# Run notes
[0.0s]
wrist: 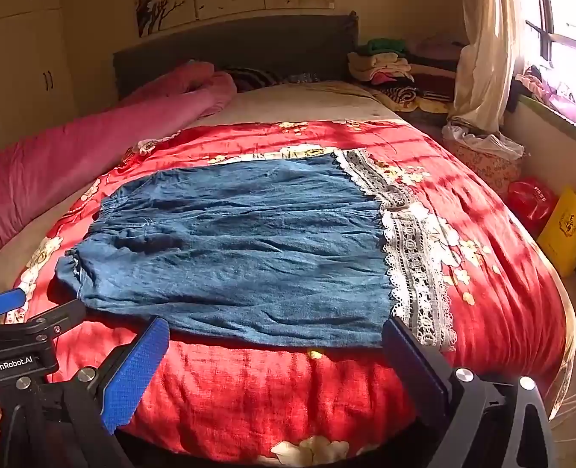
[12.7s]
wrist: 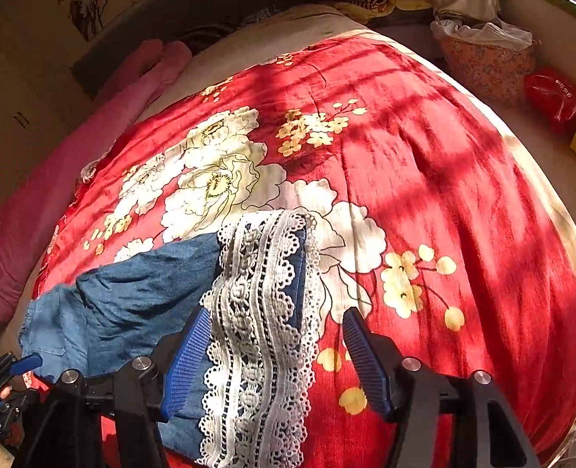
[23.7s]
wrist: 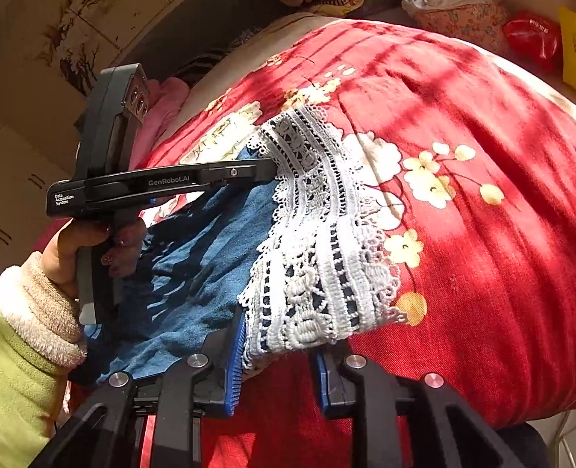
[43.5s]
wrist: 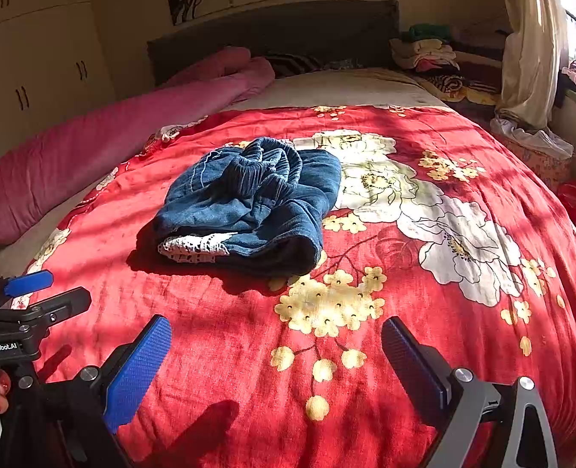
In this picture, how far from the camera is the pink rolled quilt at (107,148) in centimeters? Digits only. 57.9
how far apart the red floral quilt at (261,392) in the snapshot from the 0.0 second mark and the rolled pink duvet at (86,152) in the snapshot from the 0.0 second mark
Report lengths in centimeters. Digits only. 76.9
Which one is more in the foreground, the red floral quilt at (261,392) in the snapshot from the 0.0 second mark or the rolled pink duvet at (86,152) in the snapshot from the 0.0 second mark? red floral quilt
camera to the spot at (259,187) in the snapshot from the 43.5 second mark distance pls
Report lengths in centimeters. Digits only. 25.5
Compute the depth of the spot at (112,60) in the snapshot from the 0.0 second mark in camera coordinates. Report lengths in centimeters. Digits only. 166.2
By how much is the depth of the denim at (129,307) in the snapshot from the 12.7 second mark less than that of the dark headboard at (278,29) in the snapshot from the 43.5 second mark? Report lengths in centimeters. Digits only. 136.2
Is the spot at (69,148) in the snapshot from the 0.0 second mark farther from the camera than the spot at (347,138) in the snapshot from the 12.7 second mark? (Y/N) Y
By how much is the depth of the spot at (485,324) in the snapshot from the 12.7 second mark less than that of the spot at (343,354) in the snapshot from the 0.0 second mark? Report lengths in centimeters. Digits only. 8.1
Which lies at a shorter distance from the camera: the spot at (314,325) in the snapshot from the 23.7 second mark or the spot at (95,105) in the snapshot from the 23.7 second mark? spot at (314,325) in the snapshot from the 23.7 second mark
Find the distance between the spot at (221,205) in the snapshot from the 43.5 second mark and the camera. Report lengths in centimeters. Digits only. 24.4
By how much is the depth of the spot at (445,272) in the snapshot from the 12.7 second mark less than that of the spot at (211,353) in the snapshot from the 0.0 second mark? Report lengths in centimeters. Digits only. 5.6
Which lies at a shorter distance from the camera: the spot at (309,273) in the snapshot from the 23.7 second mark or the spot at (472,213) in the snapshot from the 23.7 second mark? spot at (309,273) in the snapshot from the 23.7 second mark
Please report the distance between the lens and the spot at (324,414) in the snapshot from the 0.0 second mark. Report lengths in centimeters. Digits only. 18.4
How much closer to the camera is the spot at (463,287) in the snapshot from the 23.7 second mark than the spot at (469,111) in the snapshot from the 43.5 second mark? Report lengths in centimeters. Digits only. 105.7
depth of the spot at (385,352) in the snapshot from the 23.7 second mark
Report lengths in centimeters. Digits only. 11.6
